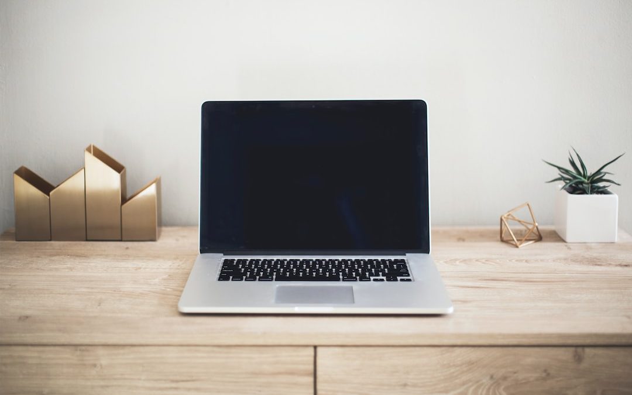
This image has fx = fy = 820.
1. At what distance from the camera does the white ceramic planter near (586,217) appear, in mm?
1327 mm
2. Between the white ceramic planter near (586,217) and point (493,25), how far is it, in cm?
35.6 cm
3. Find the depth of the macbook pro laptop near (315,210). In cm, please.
128.0 cm
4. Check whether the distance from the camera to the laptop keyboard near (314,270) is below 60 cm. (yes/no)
No
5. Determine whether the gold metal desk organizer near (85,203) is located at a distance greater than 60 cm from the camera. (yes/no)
Yes
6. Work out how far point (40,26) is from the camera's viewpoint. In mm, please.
1383 mm
